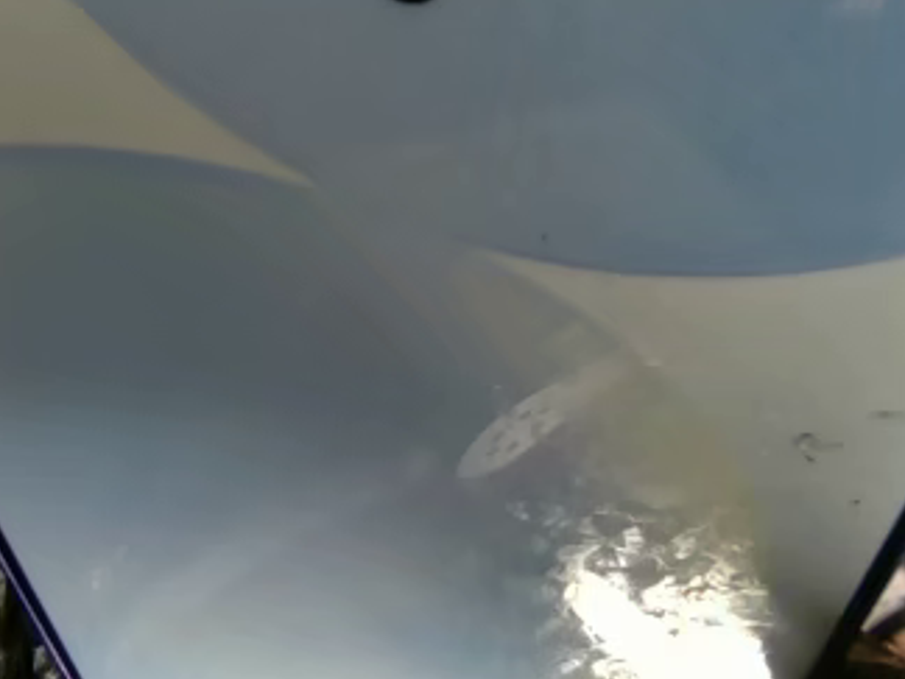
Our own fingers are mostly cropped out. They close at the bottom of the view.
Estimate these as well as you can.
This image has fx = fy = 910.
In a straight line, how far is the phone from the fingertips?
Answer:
2.1 in
